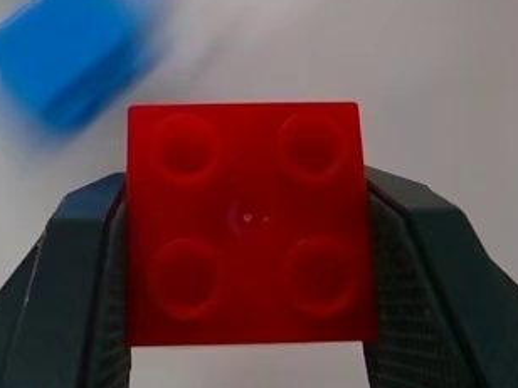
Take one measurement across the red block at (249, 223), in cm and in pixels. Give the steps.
Real span ~ 3.0 cm
Endpoints: (247, 102), (251, 342)
Apparent span = sqrt((251 - 247)**2 + (342 - 102)**2) = 240 px
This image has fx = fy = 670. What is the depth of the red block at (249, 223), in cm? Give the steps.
Distance = focal length * real span / apparent span = 670 * 3.0 / 240 = 8.4 cm
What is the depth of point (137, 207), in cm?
8.4
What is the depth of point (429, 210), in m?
0.075
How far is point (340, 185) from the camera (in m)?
0.085
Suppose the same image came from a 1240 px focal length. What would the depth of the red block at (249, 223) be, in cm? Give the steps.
Distance = focal length * real span / apparent span = 1240 * 3.0 / 240 = 15.5 cm
